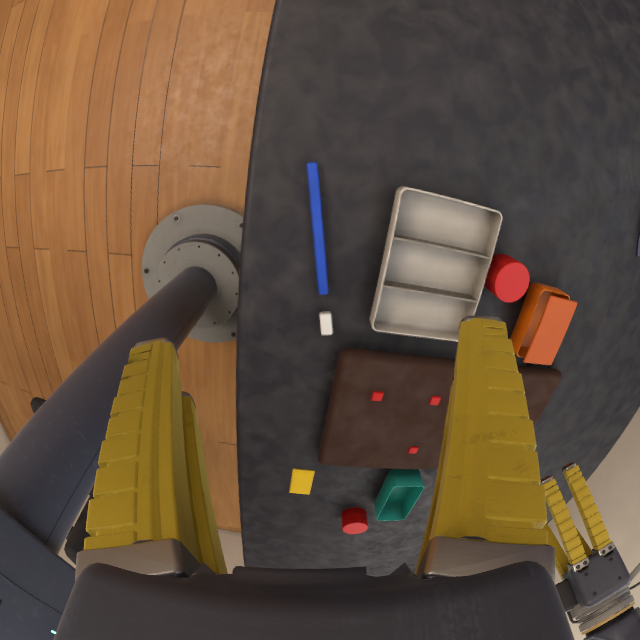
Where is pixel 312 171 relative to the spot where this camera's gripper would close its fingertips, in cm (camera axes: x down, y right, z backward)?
(-20.7, -0.8, -23.9)

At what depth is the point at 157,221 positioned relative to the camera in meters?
1.105

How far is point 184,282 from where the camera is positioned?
35.69 inches

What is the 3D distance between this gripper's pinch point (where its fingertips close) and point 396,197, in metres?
0.319

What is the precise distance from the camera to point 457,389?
0.091m

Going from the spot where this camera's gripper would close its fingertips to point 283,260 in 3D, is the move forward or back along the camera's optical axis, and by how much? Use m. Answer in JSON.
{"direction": "forward", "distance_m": 0.299}

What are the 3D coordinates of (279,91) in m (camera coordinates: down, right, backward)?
(-0.286, -0.051, -0.345)

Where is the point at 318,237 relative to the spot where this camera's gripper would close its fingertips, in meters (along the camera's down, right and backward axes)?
(-0.129, -0.001, -0.276)

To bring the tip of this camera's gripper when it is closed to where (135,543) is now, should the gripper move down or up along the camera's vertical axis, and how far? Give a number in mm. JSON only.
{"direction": "down", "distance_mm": 23}

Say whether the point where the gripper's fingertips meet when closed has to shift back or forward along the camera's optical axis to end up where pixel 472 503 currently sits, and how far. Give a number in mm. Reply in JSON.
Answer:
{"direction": "back", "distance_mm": 90}

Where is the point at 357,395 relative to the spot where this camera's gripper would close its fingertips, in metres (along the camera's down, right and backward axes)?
(0.096, 0.060, -0.363)

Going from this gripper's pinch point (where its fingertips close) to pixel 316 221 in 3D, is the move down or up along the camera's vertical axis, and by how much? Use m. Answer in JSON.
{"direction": "up", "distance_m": 0.148}

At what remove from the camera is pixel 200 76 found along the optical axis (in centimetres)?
87.8

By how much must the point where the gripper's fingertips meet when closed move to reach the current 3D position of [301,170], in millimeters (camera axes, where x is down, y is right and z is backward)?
(-212, -22, -246)

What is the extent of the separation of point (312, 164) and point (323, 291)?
6.73 inches

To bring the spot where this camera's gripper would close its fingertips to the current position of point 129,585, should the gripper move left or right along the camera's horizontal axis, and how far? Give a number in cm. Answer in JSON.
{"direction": "left", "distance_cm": 3.2}

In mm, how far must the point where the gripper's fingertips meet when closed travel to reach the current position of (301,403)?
424

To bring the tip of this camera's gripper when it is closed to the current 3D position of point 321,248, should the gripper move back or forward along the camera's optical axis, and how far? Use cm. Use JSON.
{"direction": "forward", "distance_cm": 28.3}
